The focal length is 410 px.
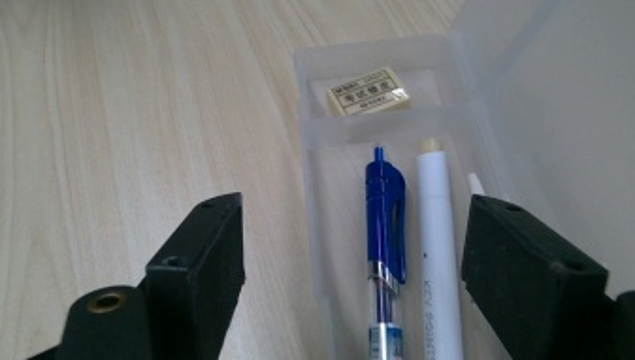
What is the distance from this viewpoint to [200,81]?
0.213 m

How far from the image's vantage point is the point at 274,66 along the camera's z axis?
216 mm

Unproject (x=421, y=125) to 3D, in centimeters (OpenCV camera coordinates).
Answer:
(4.8, -2.5, 19.1)

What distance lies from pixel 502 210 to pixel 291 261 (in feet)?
0.313

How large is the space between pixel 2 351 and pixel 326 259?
129mm

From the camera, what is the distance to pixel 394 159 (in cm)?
18.3

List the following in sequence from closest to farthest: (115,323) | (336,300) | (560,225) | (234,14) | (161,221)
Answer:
1. (115,323)
2. (560,225)
3. (336,300)
4. (161,221)
5. (234,14)

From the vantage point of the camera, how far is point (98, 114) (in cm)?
20.6

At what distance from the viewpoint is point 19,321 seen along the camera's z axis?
0.157m

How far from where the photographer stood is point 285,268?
162 mm

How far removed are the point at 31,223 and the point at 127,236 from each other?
0.151ft

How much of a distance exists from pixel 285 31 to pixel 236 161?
3.40 inches

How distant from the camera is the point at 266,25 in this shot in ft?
0.761

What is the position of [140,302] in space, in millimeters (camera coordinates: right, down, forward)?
(-29, 20, 65)

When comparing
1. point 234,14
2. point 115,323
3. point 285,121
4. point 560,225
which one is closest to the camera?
point 115,323

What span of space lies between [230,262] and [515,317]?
0.058m

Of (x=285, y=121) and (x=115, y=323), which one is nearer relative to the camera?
(x=115, y=323)

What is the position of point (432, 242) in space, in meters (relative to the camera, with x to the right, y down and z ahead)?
(0.042, 0.023, 0.151)

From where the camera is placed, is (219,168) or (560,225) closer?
(560,225)

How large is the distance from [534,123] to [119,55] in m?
0.208

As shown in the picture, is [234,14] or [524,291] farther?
[234,14]

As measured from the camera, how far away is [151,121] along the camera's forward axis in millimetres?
202

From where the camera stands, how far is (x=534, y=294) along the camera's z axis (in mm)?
71
